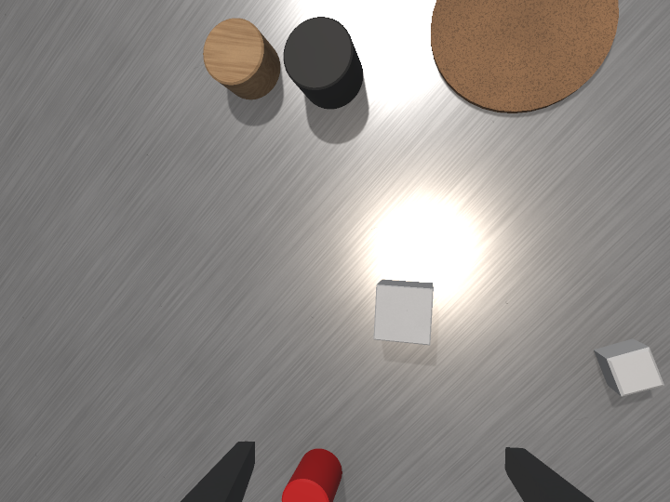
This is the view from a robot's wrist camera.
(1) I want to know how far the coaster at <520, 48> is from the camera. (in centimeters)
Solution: Around 23.4 cm
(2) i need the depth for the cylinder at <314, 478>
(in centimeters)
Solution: Around 23.8 cm
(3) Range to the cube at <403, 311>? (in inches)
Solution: Around 8.9 in
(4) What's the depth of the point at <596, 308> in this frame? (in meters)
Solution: Around 0.234 m
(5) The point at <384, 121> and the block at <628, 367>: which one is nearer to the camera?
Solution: The block at <628, 367>
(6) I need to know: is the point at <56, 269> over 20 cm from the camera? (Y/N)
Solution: Y
